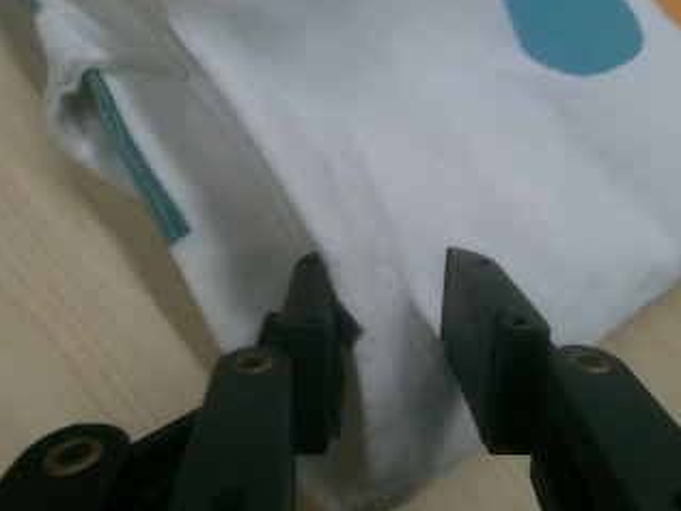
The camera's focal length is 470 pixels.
### Depth to the spot at pixel column 268, row 246, please. Answer in a sentence.
The camera is separated from the spot at pixel column 268, row 246 by 118mm.

### I want to know how far the spot at pixel column 220, row 382 is from the camera. Answer in a sentence.
The range from the camera to the spot at pixel column 220, row 382 is 64mm.

### Of the two, the spot at pixel column 54, row 406 and the spot at pixel column 552, row 173, which is closest to the camera? Answer in a sentence.
In the depth comparison of the spot at pixel column 54, row 406 and the spot at pixel column 552, row 173, the closer one is the spot at pixel column 54, row 406.

### Based on this photo, what's the distance between the spot at pixel column 54, row 406 and the spot at pixel column 552, row 173? Answer in a sentence.
A string stretched from the spot at pixel column 54, row 406 to the spot at pixel column 552, row 173 would measure 169mm.

